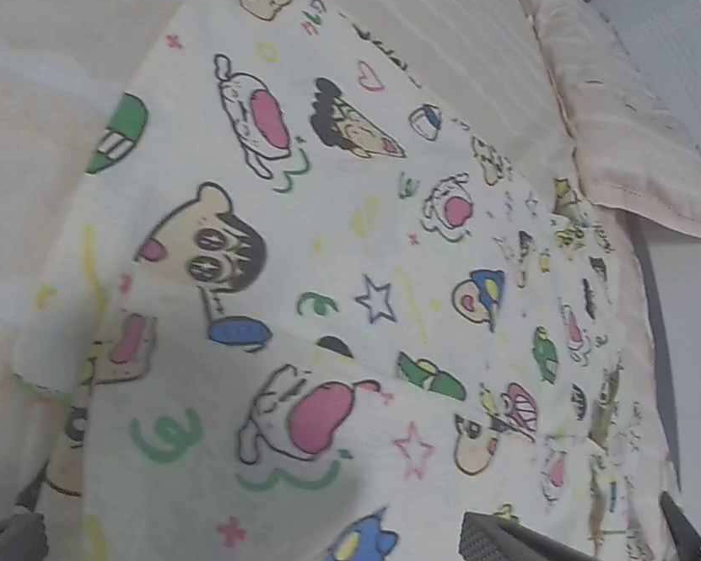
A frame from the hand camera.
### How far is point <390, 283> located from point <521, 353>? Report lengths in inches.
My estimate is 5.7 in.

### depth from camera for point <521, 353>
Report lengths in inches.
Around 12.0 in.

### Please report the distance between the lens and point <523, 126>. Report lengths in inches.
The depth is 18.8 in.

### In three-dimensional space, how far apart are point <218, 192> and point <293, 466>? Report lengths in inches.
About 3.8 in, straight-line.

### For this image, determine the depth of point <390, 283>. Report lengths in inches.
8.4 in or so.

### which is deeper point <218, 192> or point <544, 509>
Point <544, 509> is the more distant one.

